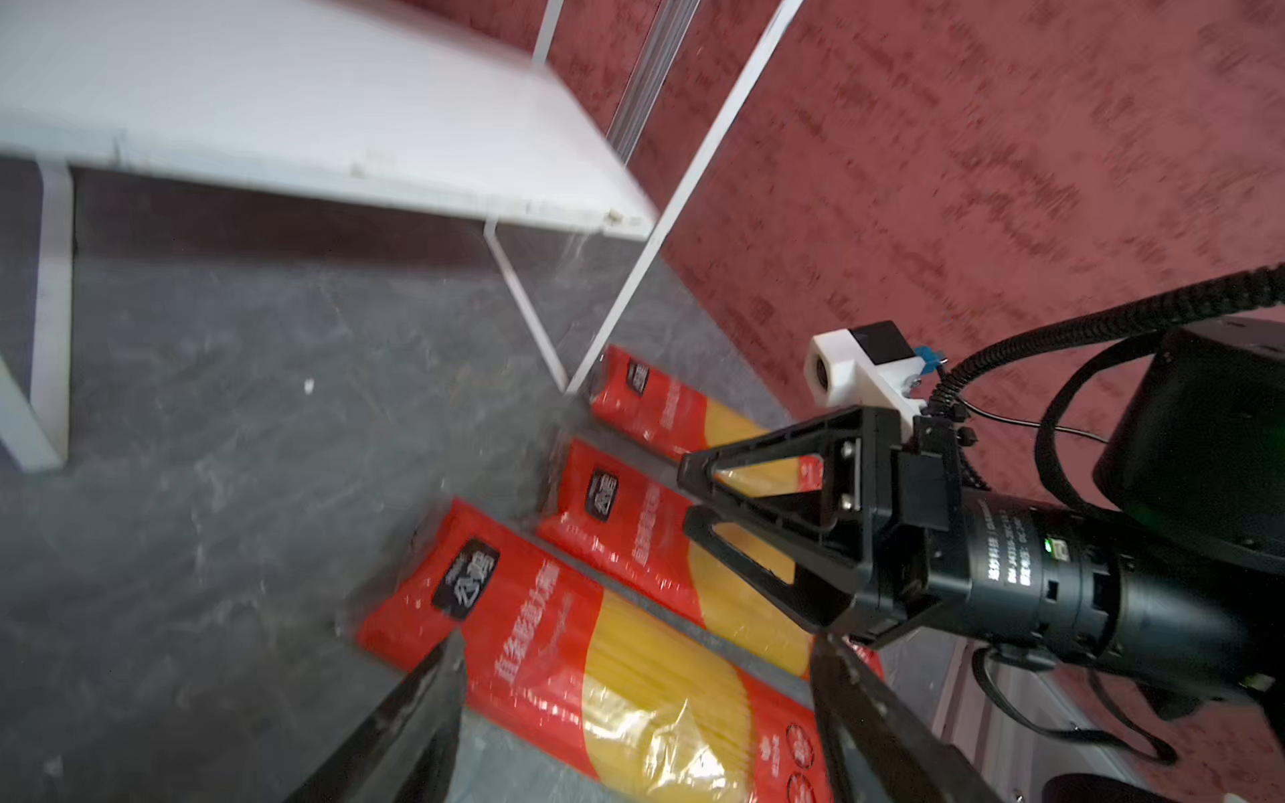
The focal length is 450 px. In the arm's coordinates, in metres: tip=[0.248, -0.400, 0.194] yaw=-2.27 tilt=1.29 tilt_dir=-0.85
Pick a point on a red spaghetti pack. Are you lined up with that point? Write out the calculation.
Red spaghetti pack: at (644, 403)
Going straight down, the gripper lands at: (447, 785)
Offset right in the image ≈ 0.091 m
Offset up in the image ≈ 0.243 m
Image right, in the arm's axes = (cos(yaw), sin(yaw)) = (cos(-2.27), sin(-2.27)) = (-0.644, -0.765)
Image up, in the arm's axes = (-sin(yaw), cos(yaw)) = (0.765, -0.644)
Move = offset right * image right + offset up * image up = 0.091 * (-0.644, -0.765) + 0.243 * (0.765, -0.644) = (0.127, -0.226) m
Goal = tip + move = (0.248, -0.400) + (0.127, -0.226) = (0.375, -0.626) m
Length of the move = sqrt(0.127^2 + (-0.226)^2) = 0.259 m
Lined up (within 0.02 m)? 0.259 >= 0.02, so no
